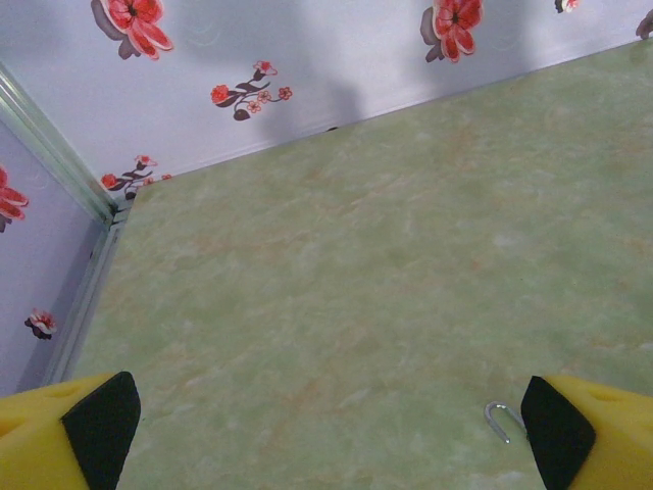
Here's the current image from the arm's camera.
<question>How far back from the lens is pixel [341, 394]?
(A) 179mm
(B) 653mm
(C) 342mm</question>
<answer>(C) 342mm</answer>
<question>depth check: pixel [109, 389] beyond pixel [275, 382]?
(A) No
(B) Yes</question>
<answer>(A) No</answer>
<question>From the camera, how far is pixel [142, 75]?
(A) 552mm
(B) 863mm</question>
<answer>(A) 552mm</answer>
<question>i need the depth for pixel [219, 114]
(A) 277mm
(B) 1316mm
(C) 604mm
(D) 2865mm</question>
<answer>(C) 604mm</answer>
<question>Please report the distance between the lens and pixel [131, 358].
(A) 690mm
(B) 425mm</question>
<answer>(B) 425mm</answer>
<question>Tell me how far into the scene pixel [471, 228] sits, measured from the camera.
(A) 197mm
(B) 431mm</question>
<answer>(B) 431mm</answer>
